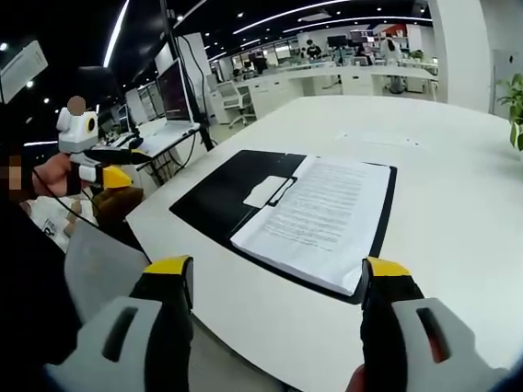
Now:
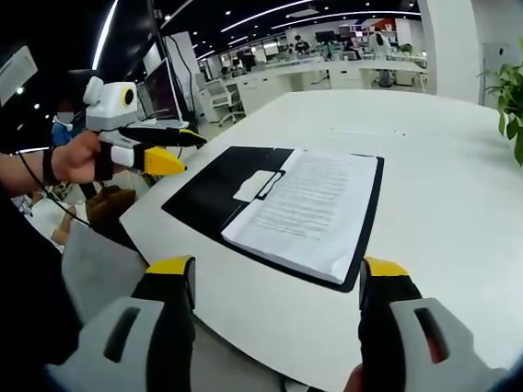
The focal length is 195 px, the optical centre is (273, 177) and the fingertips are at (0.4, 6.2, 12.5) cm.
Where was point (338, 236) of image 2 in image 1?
[349, 247]
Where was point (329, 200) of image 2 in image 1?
[341, 209]
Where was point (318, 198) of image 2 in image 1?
[330, 207]
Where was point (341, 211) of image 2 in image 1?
[353, 221]
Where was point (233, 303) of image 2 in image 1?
[239, 310]
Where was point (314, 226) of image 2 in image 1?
[326, 236]
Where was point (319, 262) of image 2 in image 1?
[329, 273]
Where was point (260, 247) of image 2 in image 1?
[269, 255]
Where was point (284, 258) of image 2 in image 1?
[294, 267]
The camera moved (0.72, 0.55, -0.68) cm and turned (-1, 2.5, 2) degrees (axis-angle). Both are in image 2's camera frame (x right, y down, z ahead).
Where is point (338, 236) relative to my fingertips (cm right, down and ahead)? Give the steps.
Same point in image 1: (349, 247)
Lens distortion: too large to triangulate
Estimated depth ≈ 26.4 cm
Right of the camera ≈ 9.4 cm
Down from the camera ≈ 8.7 cm
Offset = (right, down, depth) − fingertips = (9.4, 8.7, 26.4) − (0.4, 6.2, 12.5) = (9.0, 2.5, 13.9) cm
Between the fingers? no
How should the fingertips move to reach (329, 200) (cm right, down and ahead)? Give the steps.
Same point in image 1: (341, 209)
Lens distortion: small
With the camera's turn undone = (341, 209) rotated by (1, -2.5, -2) degrees = (332, 203)
Parallax in x = 332 − 329 = 3 px, too small to triangulate
Estimated depth ≈ 33.2 cm
Right of the camera ≈ 9.8 cm
Down from the camera ≈ 4.0 cm
Offset = (right, down, depth) − fingertips = (9.8, 4.0, 33.2) − (0.4, 6.2, 12.5) = (9.4, -2.2, 20.7) cm
Between the fingers? no
